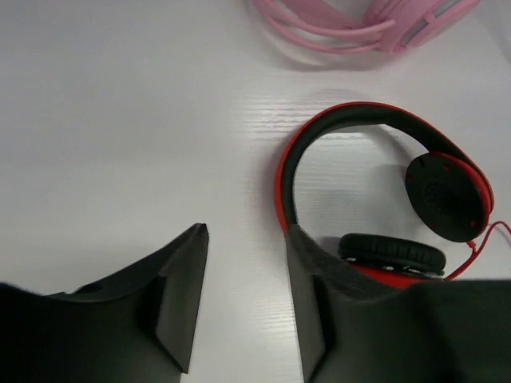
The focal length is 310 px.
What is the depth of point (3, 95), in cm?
26.4
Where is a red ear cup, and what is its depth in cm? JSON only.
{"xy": [449, 195], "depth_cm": 27.0}
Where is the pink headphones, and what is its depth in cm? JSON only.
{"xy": [398, 25], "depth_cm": 24.6}
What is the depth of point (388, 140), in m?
0.318
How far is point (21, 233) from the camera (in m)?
0.271
